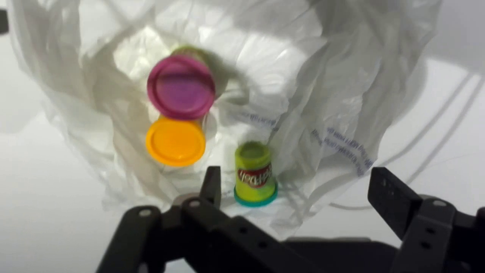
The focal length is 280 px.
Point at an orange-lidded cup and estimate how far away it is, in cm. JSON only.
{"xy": [176, 141], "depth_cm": 24.0}
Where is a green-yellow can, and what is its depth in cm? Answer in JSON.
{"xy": [255, 176], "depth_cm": 29.4}
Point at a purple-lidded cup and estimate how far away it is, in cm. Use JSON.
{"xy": [181, 87], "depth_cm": 21.1}
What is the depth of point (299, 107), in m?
0.284
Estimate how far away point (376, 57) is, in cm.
21.1
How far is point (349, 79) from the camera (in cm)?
23.0
